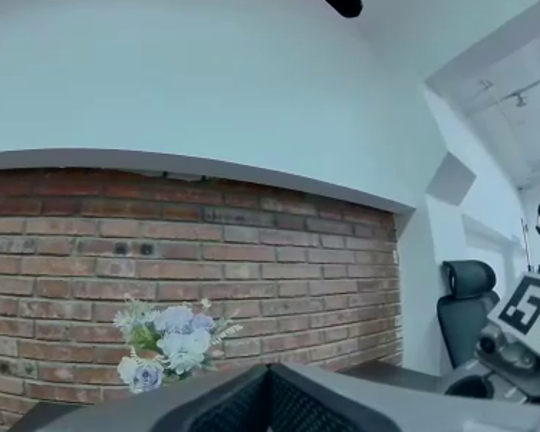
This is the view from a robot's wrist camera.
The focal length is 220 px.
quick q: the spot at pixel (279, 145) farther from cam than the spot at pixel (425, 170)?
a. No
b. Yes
a
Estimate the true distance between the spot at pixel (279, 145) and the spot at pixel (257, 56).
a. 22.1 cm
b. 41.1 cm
b
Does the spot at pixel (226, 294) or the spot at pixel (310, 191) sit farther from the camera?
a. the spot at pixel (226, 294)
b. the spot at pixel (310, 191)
b
